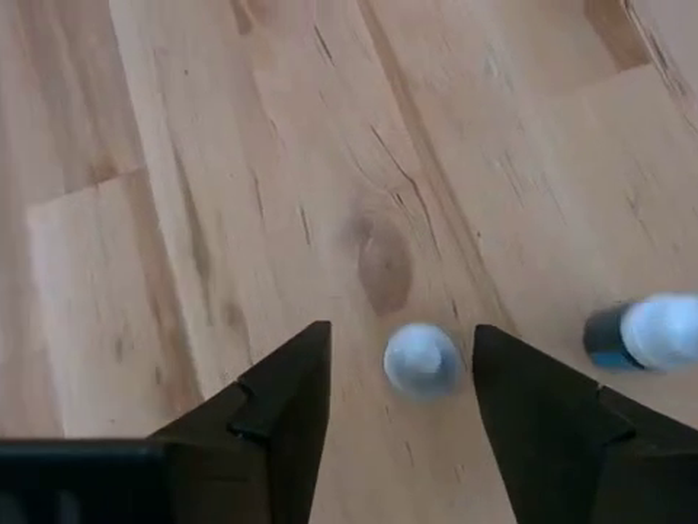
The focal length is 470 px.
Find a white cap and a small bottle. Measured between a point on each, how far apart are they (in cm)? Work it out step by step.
White cap: pixel (420, 354), depth: about 9.6 cm
Small bottle: pixel (671, 332), depth: about 10.0 cm
Gap in the image plane: about 5.4 cm
Depth gap = 10.0 - 9.6 = 0.4 cm
Straight-line distance = sqrt(gap in the image plane^2 + depth gap^2) = sqrt(5.4^2 + 0.4^2) = 5.4 cm
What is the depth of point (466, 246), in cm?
14.7
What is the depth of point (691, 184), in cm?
14.8
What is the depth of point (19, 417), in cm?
14.1
